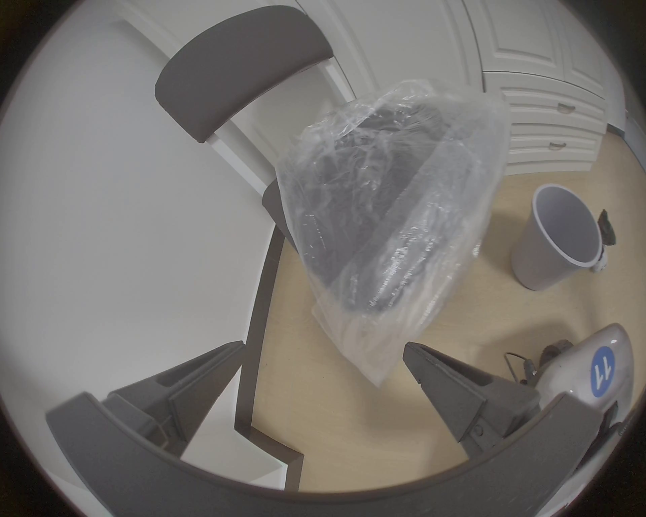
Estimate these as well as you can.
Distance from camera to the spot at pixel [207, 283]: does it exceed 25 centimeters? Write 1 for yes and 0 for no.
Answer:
1
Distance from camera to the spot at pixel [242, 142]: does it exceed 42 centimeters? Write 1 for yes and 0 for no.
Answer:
1
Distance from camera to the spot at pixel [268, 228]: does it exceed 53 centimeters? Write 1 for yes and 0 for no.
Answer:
1
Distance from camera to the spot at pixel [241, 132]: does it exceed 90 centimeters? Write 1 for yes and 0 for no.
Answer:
0
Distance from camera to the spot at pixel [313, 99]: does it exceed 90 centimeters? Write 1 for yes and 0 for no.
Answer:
0
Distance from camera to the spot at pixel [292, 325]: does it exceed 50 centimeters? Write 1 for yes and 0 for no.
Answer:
1
